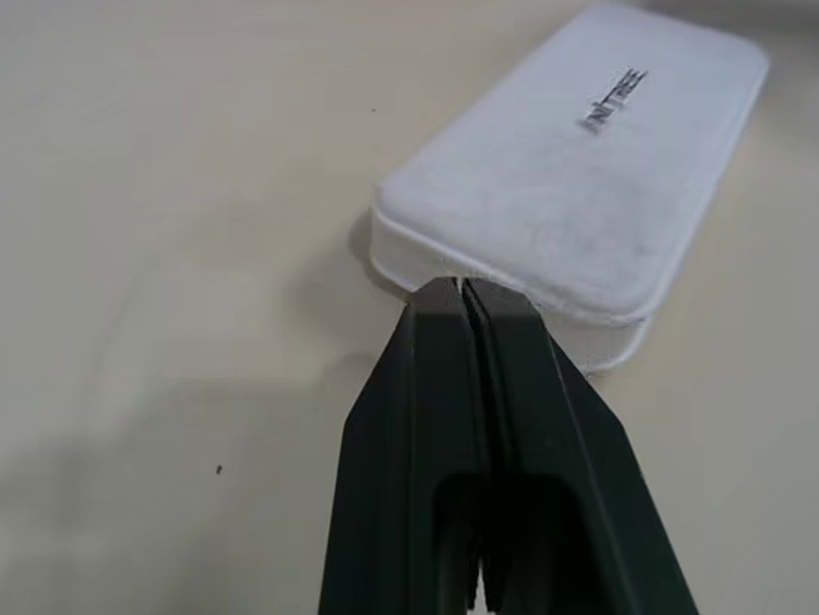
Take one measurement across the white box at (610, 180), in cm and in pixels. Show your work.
True span ≈ 6.8 cm
Endpoints: (465, 114), (698, 220)
Span in the image = sqrt((698 - 465)^2 + (220 - 114)^2) = 256 px
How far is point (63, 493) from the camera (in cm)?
11.6
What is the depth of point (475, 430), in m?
0.06
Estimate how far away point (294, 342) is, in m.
0.14
